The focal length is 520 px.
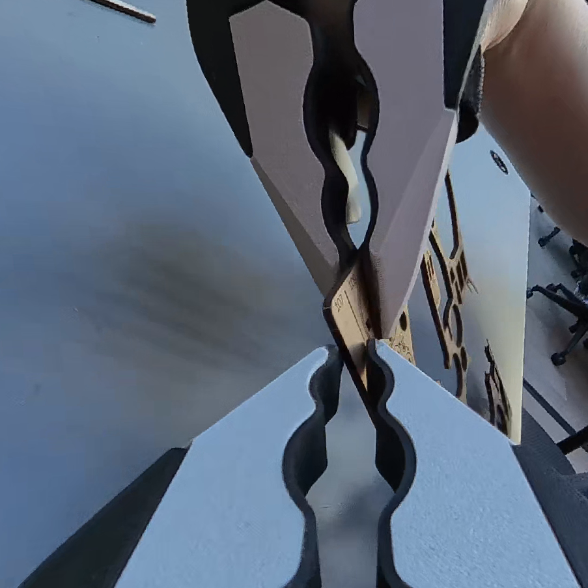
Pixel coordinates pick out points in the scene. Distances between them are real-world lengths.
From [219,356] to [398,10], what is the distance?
0.127 meters

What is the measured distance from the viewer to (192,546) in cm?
7.3

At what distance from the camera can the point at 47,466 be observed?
14.7 cm

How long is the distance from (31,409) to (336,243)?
3.89 inches

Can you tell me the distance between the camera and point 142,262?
8.41 inches

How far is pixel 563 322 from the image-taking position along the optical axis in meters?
2.931

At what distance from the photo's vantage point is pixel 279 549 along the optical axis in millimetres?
71

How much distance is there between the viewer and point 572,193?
0.324m

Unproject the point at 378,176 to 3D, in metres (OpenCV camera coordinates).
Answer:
(0.024, -0.031, 0.153)

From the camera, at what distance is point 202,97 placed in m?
0.309

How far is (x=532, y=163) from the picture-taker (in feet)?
1.047

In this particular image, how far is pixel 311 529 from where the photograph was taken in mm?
74

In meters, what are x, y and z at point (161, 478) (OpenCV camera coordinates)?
(-0.022, 0.032, 0.088)

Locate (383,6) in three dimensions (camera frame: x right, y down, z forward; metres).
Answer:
(0.026, -0.075, 0.158)
